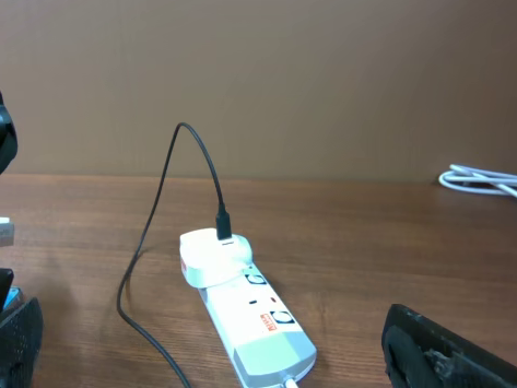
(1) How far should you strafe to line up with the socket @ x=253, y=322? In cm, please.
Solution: Right: 3.3 cm
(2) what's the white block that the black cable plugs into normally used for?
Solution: Charging devices over USB
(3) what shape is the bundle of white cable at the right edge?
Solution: It's a flattened, elongated loop.
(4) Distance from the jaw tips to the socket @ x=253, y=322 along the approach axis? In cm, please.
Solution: 15.8 cm
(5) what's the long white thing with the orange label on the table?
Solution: It's a power strip.
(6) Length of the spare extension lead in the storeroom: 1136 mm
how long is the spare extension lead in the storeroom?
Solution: 1136 mm
